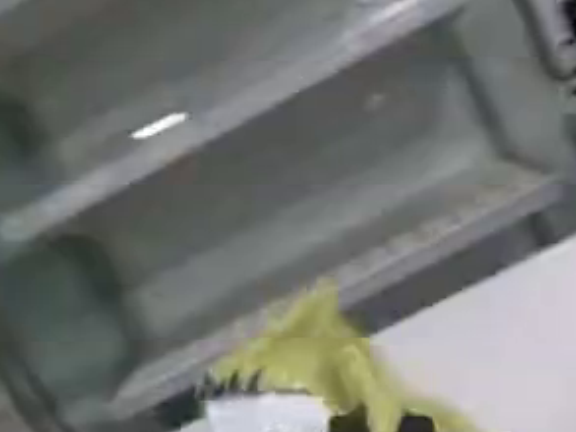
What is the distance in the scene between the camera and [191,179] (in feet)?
4.799

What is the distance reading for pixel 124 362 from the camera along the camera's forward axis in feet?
4.437

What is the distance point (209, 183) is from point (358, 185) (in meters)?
0.330

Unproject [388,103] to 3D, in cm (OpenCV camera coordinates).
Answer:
(21.9, -24.2, 141.5)

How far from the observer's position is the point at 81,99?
4.841 ft

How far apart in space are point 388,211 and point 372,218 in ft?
0.132

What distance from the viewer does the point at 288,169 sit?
1.447 metres

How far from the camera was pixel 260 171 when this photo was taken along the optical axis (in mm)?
1451

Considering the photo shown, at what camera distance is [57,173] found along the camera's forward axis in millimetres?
1485

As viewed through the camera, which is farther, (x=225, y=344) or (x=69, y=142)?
(x=69, y=142)

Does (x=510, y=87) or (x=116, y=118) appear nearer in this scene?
(x=510, y=87)

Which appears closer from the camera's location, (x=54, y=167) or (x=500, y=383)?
(x=500, y=383)

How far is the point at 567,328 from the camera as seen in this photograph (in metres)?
0.472

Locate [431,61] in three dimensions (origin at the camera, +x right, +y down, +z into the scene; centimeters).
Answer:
(30.9, -32.8, 139.5)

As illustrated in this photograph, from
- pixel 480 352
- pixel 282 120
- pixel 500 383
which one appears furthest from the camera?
pixel 282 120

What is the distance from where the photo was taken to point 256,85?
1079 millimetres

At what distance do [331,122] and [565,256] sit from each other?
2.894ft

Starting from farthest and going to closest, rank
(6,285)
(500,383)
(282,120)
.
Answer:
(282,120)
(6,285)
(500,383)

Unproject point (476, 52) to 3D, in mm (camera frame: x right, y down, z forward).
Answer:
(368, -317, 1260)

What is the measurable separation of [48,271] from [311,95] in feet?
2.115

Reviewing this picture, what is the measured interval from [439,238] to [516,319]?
0.550m

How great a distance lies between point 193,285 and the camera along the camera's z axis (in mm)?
1496

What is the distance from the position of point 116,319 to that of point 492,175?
86.0cm
